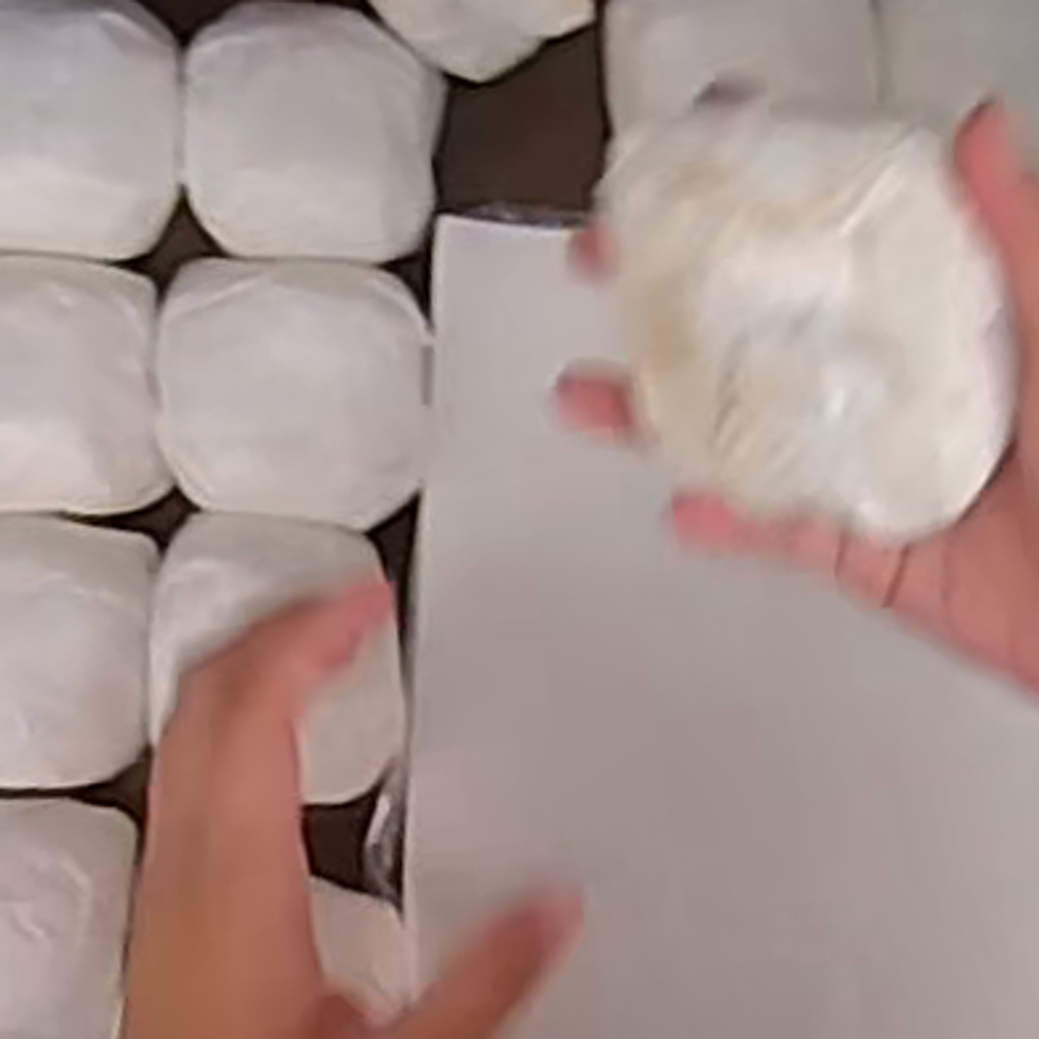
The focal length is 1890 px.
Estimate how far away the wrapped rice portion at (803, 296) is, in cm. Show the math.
Edge pixels: (803, 113), (803, 520)
True span ≈ 7.9 cm
Span in the image = 520 - 113 = 407 px
Distance from the camera = focal length * true span / span in the image = 1890 * 7.9 / 407 = 36.7 cm
